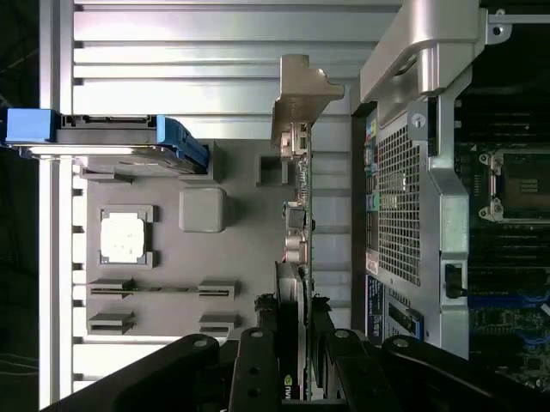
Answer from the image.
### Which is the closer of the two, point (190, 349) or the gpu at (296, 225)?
Point (190, 349)

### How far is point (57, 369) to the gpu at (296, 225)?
About 35.9 cm

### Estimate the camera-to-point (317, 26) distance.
About 35.9 cm

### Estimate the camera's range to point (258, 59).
About 36.1 cm

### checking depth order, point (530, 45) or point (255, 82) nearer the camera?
Point (530, 45)

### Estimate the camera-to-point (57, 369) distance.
About 36.2 cm

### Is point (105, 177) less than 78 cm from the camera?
Yes

